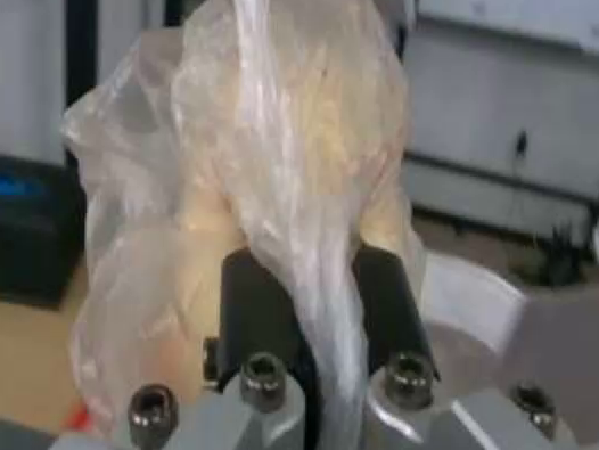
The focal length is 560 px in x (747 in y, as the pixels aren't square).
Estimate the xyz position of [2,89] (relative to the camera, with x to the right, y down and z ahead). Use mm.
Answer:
(-440, -150, 795)

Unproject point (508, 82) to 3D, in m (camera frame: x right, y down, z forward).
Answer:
(1.052, -0.541, 2.964)

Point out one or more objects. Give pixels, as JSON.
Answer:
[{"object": "knotted clear plastic bag", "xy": [252, 172]}]

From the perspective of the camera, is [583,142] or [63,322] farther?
[583,142]

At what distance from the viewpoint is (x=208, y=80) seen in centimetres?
13.6

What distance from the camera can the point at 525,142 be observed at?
10.043ft

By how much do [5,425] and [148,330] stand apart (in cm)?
51.2

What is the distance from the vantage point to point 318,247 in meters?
0.116

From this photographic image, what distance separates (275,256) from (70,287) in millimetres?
662

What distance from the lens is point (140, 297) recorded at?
0.134 meters

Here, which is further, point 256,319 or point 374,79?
point 374,79

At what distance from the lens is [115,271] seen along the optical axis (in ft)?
0.454

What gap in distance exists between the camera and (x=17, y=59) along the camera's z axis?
2.700 feet

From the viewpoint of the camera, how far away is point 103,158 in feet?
0.494

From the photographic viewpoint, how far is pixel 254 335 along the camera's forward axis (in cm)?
10.4

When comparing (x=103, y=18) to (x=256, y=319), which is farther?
(x=103, y=18)

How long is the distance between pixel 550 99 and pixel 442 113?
1.742ft

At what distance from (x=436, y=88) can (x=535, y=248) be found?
2.922 ft
